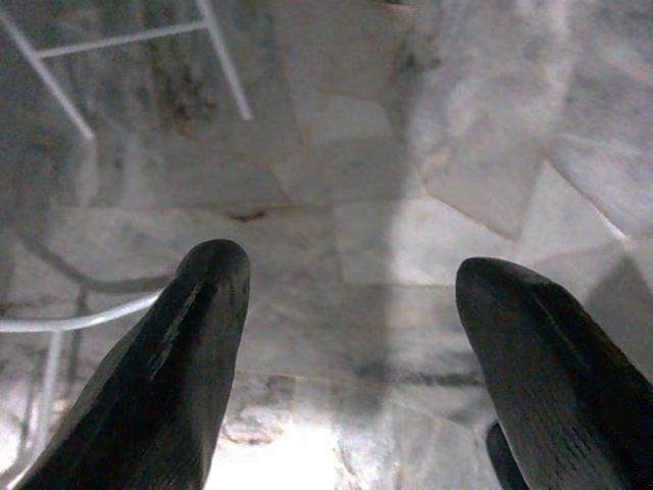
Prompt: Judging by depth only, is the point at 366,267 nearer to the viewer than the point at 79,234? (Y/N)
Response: Y.

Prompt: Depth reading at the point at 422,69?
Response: Approx. 0.752 m.

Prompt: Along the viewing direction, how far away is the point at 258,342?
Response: Approx. 0.723 m.

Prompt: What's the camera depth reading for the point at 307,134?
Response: Approx. 0.794 m.

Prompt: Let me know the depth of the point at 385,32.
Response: Approx. 0.785 m.

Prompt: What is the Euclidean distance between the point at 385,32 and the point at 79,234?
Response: Approx. 0.745 m.

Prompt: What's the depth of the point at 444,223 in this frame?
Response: Approx. 0.684 m.

